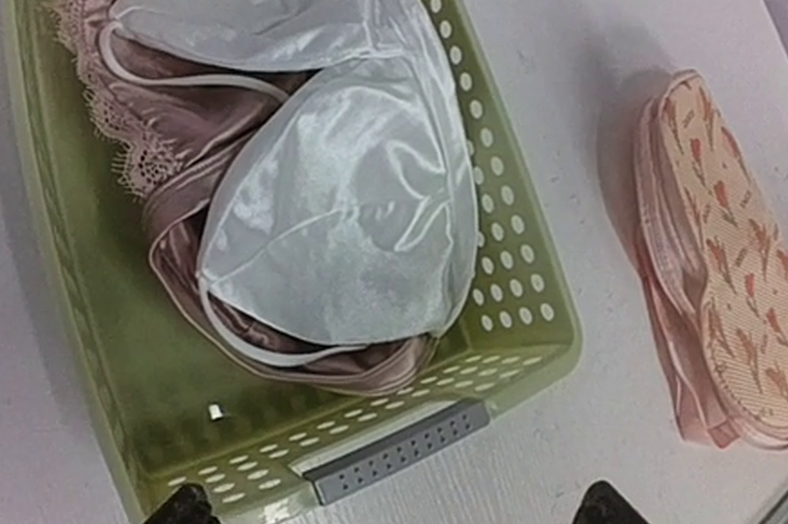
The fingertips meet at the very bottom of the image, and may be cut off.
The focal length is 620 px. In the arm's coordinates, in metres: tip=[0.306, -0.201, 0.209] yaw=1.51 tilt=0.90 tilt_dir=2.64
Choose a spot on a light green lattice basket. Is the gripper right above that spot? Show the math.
Light green lattice basket: at (530, 250)
Going straight down, the gripper lands at: (195, 445)
Gap right in the picture: about 0.136 m
Gap up in the picture: about 0.093 m
Picture right, in the arm's axes = (cos(yaw), sin(yaw)) = (cos(1.51), sin(1.51)) = (0.061, 0.998)
Picture up, in the arm's axes = (-sin(yaw), cos(yaw)) = (-0.998, 0.061)
Move = gap right * picture right + gap up * picture up = 0.136 * (0.061, 0.998) + 0.093 * (-0.998, 0.061) = (-0.085, 0.141) m
Target = tip + move = (0.306, -0.201) + (-0.085, 0.141) = (0.221, -0.060) m
Distance to move = sqrt((-0.085)^2 + 0.141^2) = 0.165 m
Lined up (within 0.02 m)? 0.165 >= 0.02, so no
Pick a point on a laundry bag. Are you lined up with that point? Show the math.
Laundry bag: at (740, 270)
Going straight down, the gripper lands at: (195, 445)
Gap right in the picture: about 0.399 m
Gap up in the picture: about 0.117 m
Picture right, in the arm's axes = (cos(yaw), sin(yaw)) = (cos(1.51), sin(1.51)) = (0.061, 0.998)
Picture up, in the arm's axes = (-sin(yaw), cos(yaw)) = (-0.998, 0.061)
Move = gap right * picture right + gap up * picture up = 0.399 * (0.061, 0.998) + 0.117 * (-0.998, 0.061) = (-0.092, 0.405) m
Target = tip + move = (0.306, -0.201) + (-0.092, 0.405) = (0.214, 0.204) m
Distance to move = sqrt((-0.092)^2 + 0.405^2) = 0.415 m
Lined up (within 0.02 m)? 0.415 >= 0.02, so no
